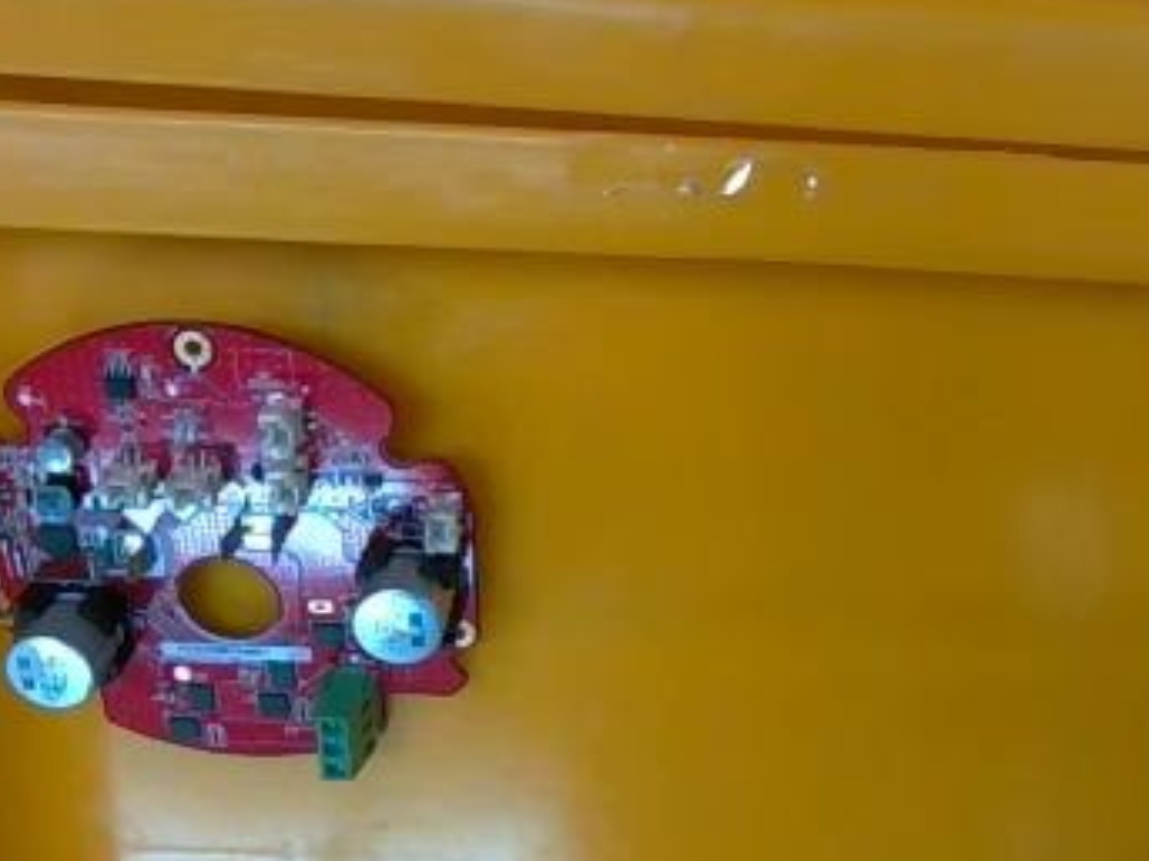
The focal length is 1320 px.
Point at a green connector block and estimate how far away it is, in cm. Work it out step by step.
Location: (346, 711)
Edge pixels: (350, 668), (350, 778)
Size in the image = 778 − 668 = 110 px
Physical size ≈ 2.0 cm
Depth = focal length × physical size / size in the image = 1320 × 2.0 / 110 = 24.0 cm
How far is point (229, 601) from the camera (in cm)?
24.4
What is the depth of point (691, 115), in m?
0.160
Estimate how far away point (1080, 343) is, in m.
0.238
